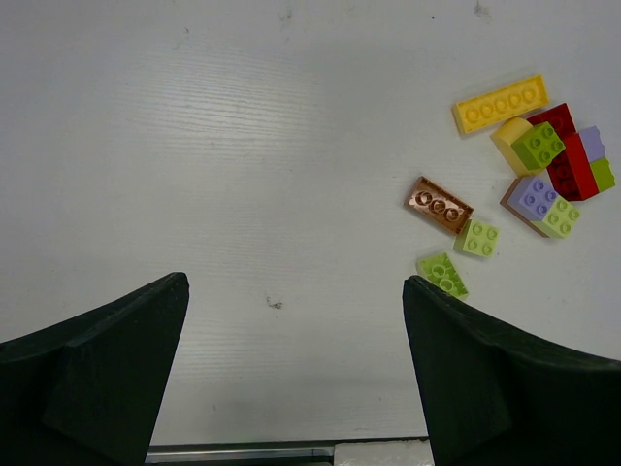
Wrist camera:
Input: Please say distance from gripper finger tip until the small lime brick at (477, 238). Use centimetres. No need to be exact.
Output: 28
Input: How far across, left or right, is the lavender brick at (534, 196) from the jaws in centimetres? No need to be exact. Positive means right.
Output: +22
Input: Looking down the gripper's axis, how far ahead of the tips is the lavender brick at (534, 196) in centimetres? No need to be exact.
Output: 17
